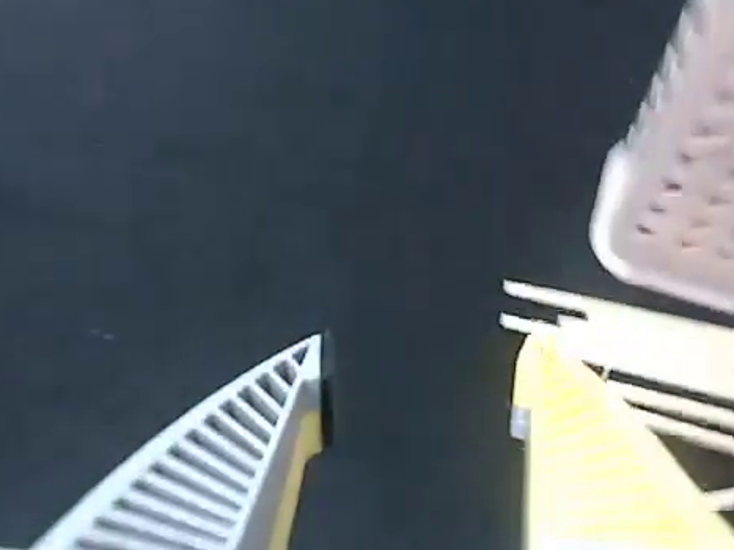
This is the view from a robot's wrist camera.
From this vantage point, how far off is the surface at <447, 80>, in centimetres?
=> 34.5 centimetres
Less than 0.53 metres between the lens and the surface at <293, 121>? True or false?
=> True
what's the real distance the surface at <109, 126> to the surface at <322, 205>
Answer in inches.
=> 4.3 inches
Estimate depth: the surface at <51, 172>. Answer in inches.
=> 12.7 inches
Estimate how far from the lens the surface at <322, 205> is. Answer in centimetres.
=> 31.5 centimetres
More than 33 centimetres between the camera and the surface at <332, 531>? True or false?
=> False
